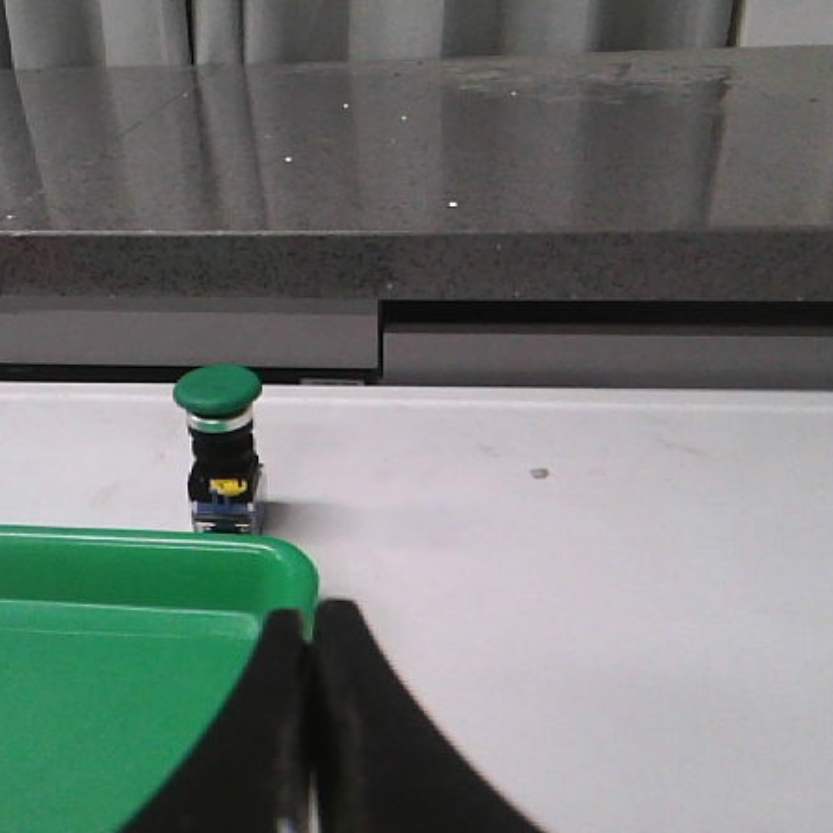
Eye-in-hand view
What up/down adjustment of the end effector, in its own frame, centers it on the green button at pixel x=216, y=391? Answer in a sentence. The gripper's vertical error to the green button at pixel x=216, y=391, expressed in its own frame, is 5.3 cm down.
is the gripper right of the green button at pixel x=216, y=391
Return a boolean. true
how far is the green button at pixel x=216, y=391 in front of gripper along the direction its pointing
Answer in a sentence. Along where the gripper points, the separation between its tips and the green button at pixel x=216, y=391 is 27.3 cm.
